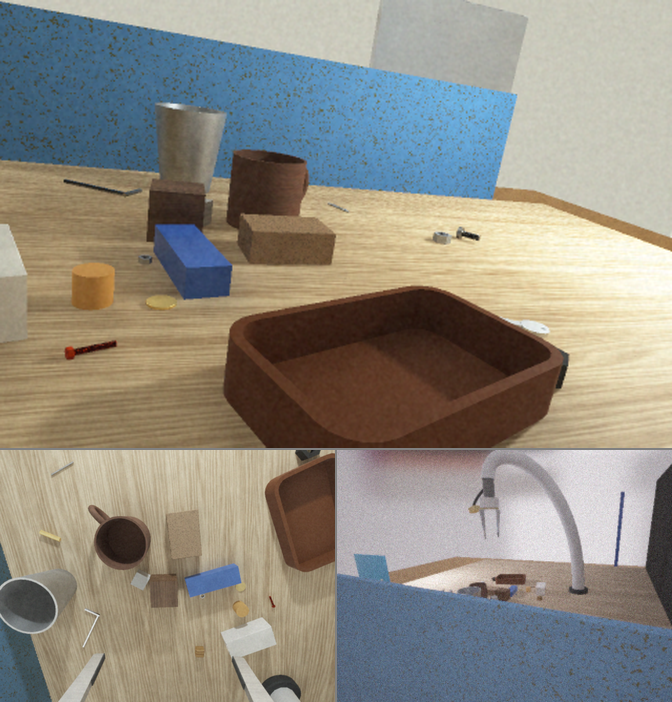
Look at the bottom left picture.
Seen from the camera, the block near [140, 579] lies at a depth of 15.2 inches.
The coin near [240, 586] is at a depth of 16.5 inches.
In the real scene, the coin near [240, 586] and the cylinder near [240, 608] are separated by 1.7 inches, point to point.
